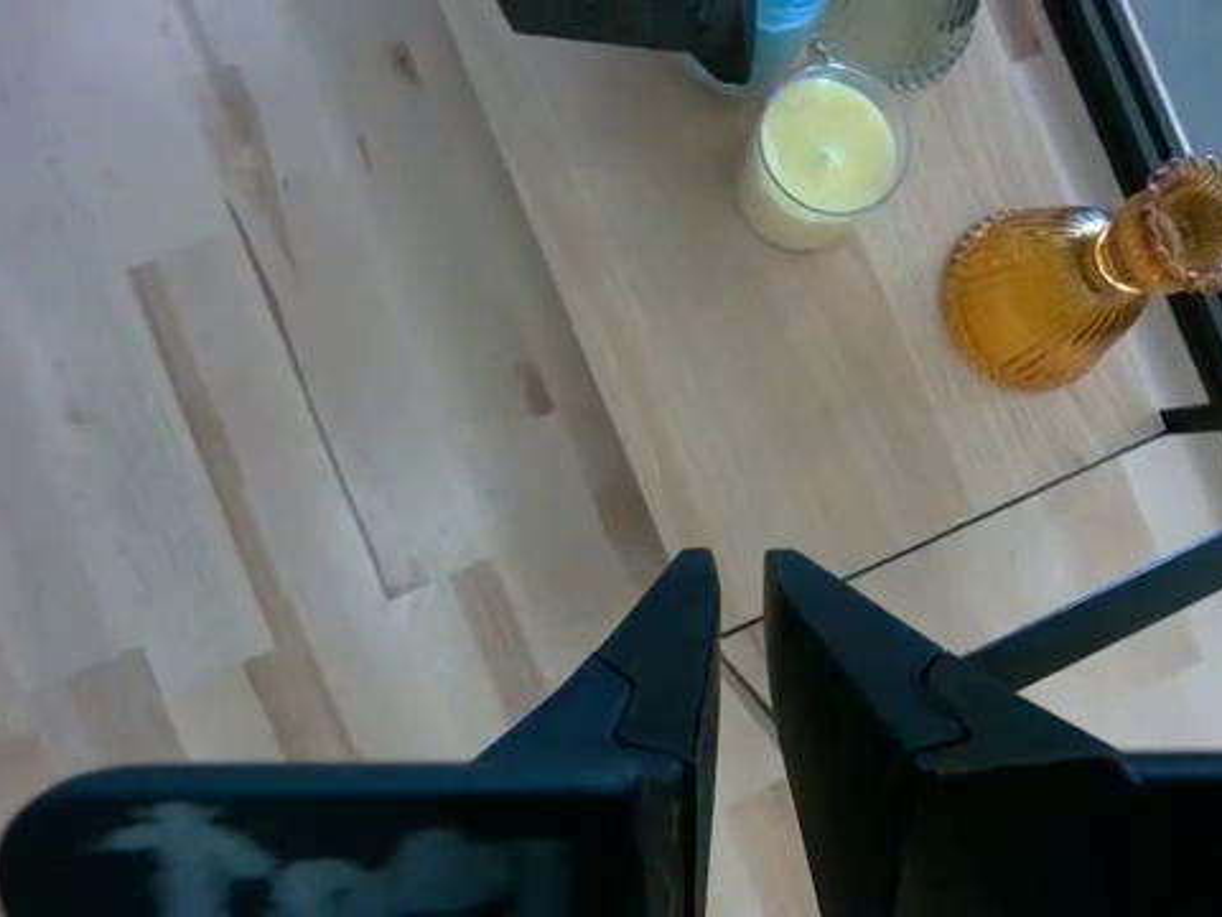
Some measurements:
How far does the yellow candle lie from the point of view of this shot?
Approx. 27cm.
Edge to edge, how wide is the yellow candle?
Approx. 6cm.
